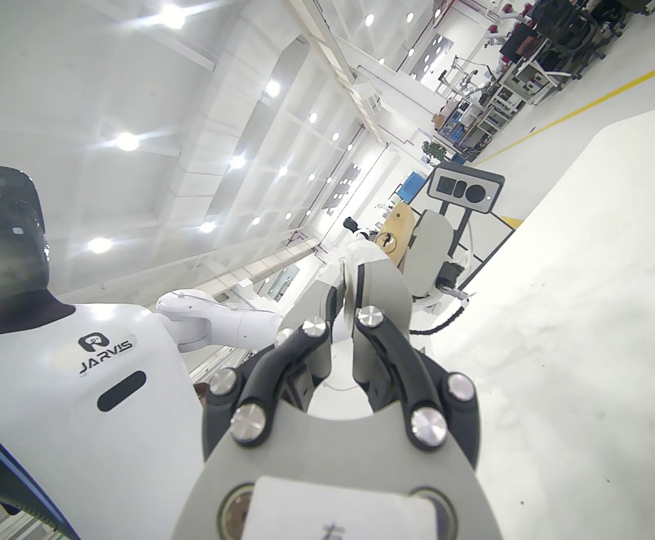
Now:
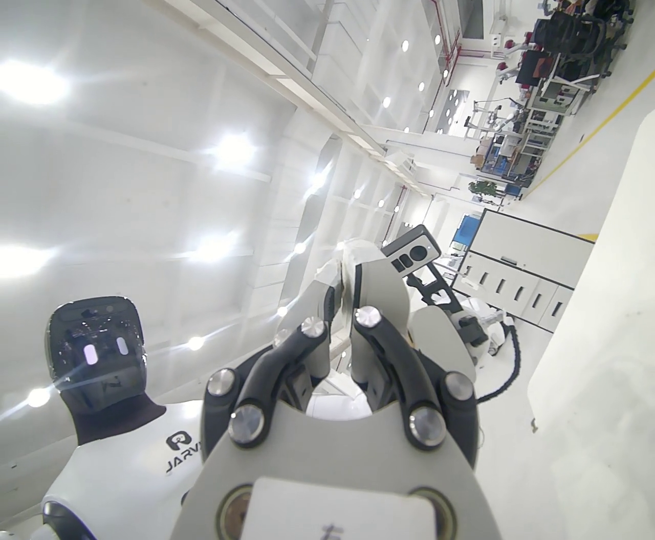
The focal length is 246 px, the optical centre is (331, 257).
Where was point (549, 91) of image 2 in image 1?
[523, 73]
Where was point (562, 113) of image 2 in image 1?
[525, 100]
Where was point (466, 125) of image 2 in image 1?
[440, 79]
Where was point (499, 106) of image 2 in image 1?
[475, 71]
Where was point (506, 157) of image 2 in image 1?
[464, 126]
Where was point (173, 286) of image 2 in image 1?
[76, 174]
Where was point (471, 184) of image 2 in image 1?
[425, 143]
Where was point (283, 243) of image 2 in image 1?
[218, 151]
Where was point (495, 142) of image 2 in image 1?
[459, 107]
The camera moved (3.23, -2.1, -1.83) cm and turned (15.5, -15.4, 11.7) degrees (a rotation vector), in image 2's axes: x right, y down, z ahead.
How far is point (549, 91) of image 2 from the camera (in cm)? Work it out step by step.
Match in image 1: (523, 73)
Lens distortion: too large to triangulate
Depth by eye ≈ 389.8 cm
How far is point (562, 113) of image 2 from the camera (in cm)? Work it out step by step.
Match in image 1: (525, 100)
Lens distortion: too large to triangulate
Depth by eye ≈ 428.2 cm
